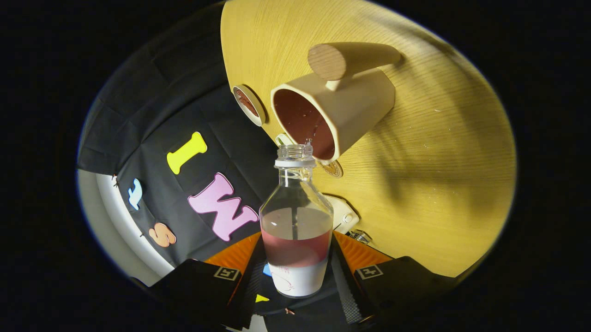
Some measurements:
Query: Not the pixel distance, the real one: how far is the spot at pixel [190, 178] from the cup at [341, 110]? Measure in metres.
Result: ~0.906 m
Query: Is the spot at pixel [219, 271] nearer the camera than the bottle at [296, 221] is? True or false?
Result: true
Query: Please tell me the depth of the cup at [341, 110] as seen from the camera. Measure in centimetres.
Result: ~11.2 cm
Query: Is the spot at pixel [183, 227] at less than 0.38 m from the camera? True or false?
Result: false
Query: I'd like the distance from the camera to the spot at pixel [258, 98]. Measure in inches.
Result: ~18.2 in
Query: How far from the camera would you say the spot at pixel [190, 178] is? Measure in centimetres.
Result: ~71.7 cm
